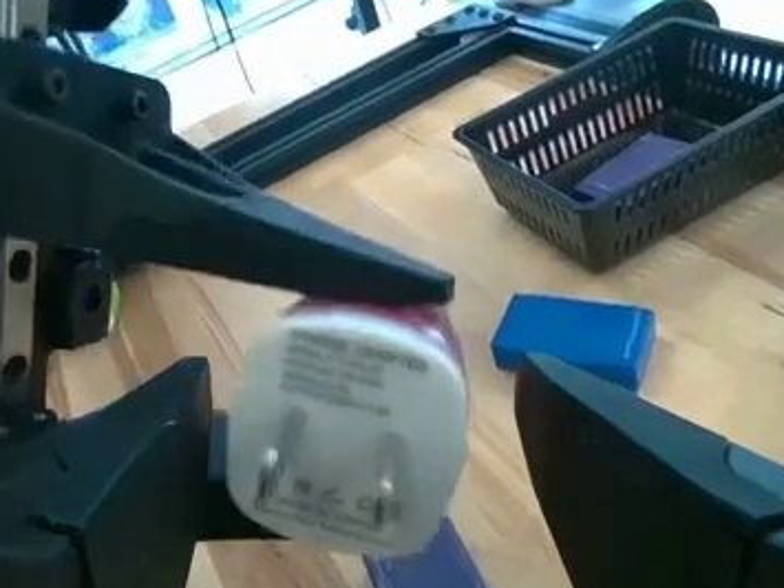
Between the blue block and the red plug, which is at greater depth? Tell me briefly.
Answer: The blue block sits farther back.
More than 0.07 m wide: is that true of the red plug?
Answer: no
